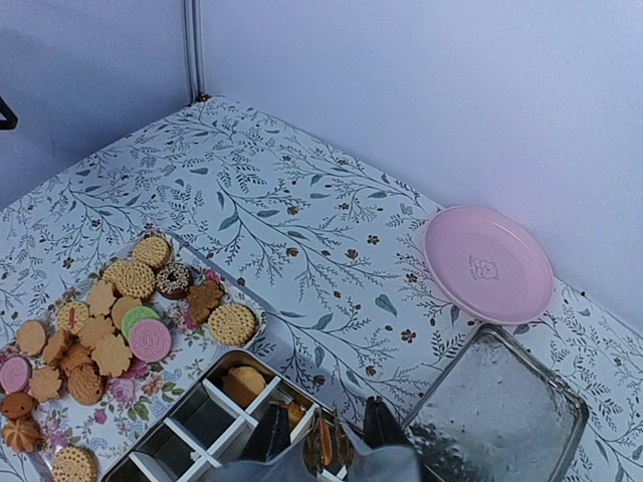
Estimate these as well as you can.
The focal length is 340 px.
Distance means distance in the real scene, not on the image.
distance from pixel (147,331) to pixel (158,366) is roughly 36 millimeters
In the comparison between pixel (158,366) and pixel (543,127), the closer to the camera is pixel (158,366).
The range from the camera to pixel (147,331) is 302 millimeters.
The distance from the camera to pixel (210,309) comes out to 341 millimeters.
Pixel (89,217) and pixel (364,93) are 460 millimeters apart.
